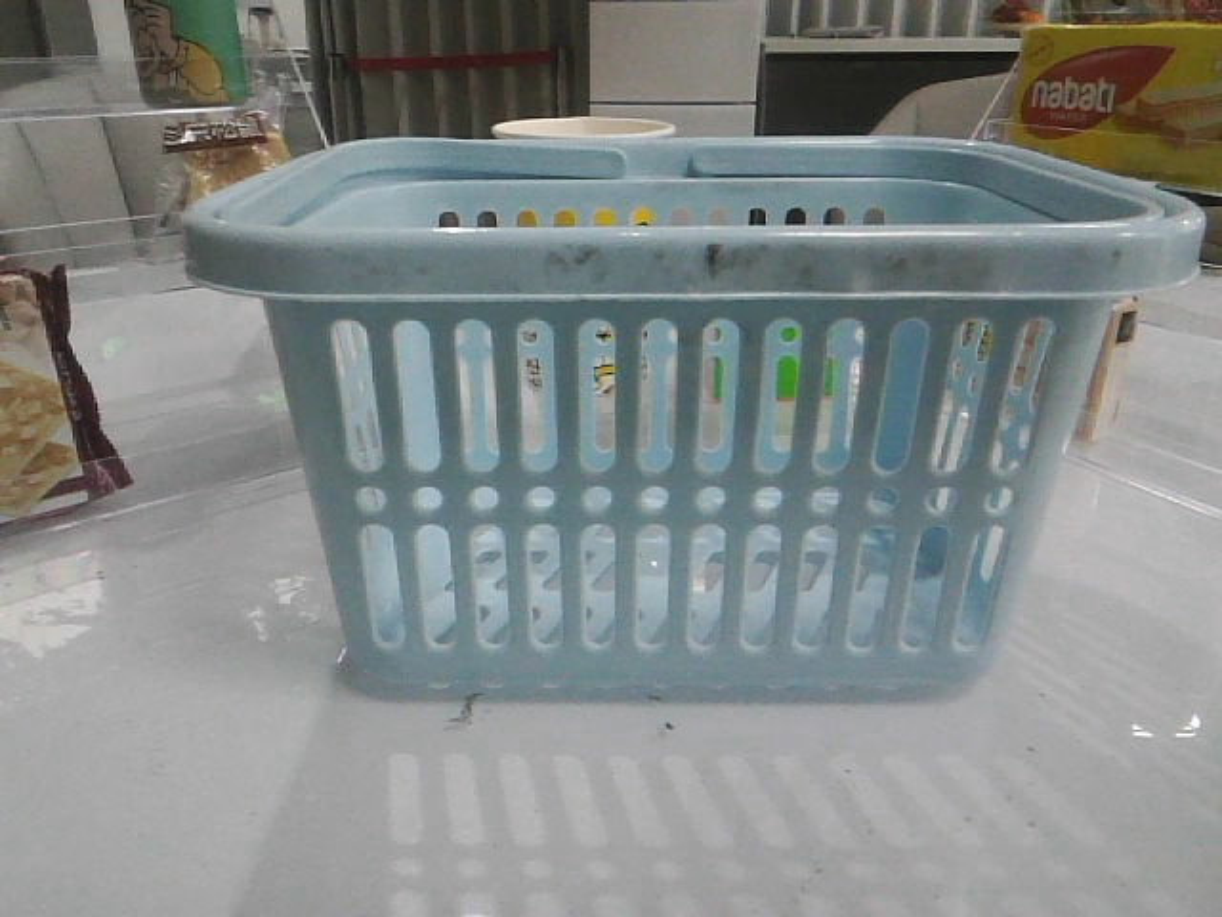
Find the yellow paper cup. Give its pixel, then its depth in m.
(568, 128), 0.681 m
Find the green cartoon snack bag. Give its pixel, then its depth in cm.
(186, 52), 58.9 cm
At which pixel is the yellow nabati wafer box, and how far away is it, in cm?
(1142, 100), 58.1 cm
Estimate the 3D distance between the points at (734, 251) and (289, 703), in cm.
23.9
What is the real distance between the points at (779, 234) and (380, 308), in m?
0.120
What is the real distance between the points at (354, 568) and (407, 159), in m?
0.224
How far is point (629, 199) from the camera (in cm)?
46.3
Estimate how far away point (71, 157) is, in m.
1.547
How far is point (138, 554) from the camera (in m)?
0.460
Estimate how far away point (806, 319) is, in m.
0.284
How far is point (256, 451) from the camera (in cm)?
56.5
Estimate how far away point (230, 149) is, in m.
0.580
